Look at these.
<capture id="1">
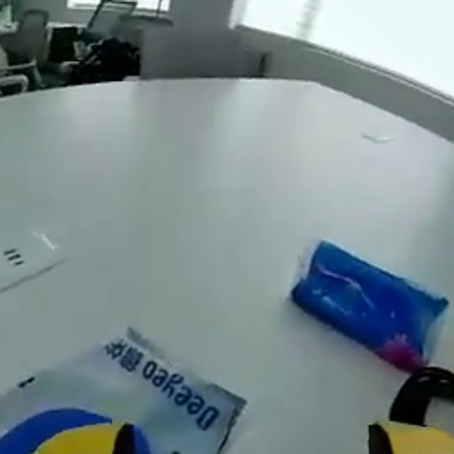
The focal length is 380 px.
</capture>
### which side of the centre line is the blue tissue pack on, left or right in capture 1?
Right.

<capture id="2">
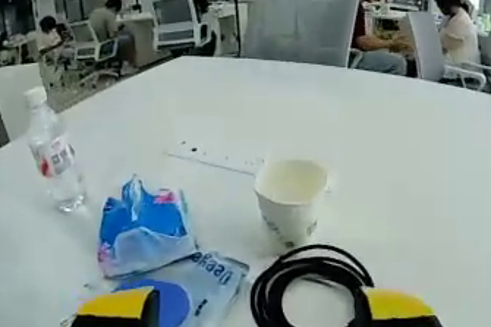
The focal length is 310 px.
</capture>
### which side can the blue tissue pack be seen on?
Left.

